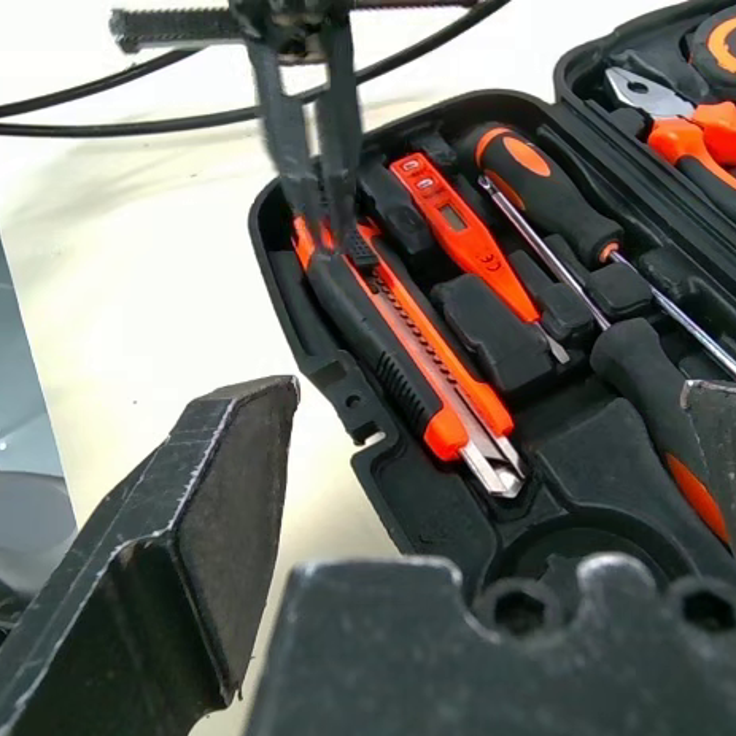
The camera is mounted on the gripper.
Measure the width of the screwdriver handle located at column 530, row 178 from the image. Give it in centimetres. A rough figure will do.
2 cm, roughly.

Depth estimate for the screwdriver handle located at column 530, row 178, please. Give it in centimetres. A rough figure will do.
The screwdriver handle located at column 530, row 178 sits about 25 cm away.

